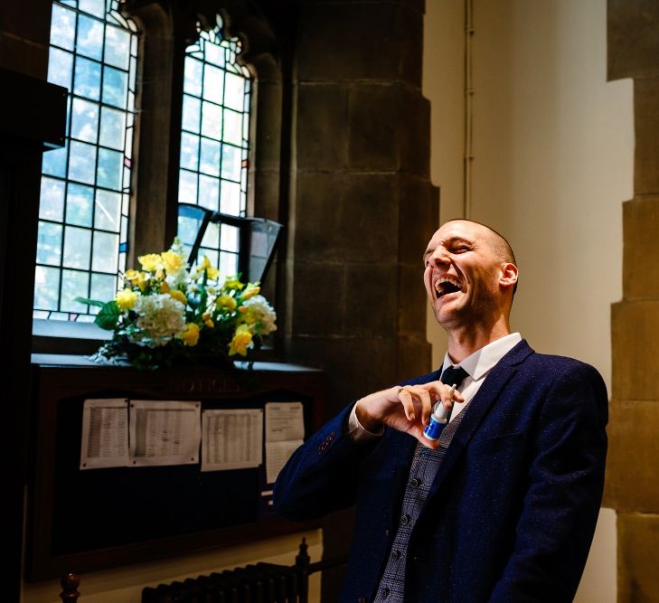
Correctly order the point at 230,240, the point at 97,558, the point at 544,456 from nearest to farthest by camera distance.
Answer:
the point at 544,456 → the point at 97,558 → the point at 230,240

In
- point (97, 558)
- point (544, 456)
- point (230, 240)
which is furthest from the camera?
point (230, 240)

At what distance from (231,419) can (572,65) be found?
8.09 feet

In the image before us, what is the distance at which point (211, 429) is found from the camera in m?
3.10

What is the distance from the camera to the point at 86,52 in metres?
3.25

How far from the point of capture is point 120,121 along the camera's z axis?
3408 mm

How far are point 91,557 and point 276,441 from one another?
3.11 feet

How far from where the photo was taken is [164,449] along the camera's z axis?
2.91 m

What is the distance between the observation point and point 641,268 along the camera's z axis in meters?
3.78

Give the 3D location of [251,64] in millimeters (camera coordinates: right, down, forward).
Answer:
(-379, -1156, 3971)

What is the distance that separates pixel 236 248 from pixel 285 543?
1.33m

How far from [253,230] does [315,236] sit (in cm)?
34

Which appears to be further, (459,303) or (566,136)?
(566,136)

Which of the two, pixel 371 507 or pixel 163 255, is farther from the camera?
pixel 163 255

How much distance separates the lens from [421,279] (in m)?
3.96

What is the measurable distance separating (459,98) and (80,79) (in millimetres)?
2024

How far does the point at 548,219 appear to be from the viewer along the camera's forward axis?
4098 millimetres

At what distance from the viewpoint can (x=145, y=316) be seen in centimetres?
276

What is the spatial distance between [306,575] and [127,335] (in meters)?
1.14

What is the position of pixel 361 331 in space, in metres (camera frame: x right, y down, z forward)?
(0.15, 0.14, 3.82)

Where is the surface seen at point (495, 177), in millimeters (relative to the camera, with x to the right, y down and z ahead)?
(879, -654, 4297)

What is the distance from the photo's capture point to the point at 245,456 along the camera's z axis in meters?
3.23
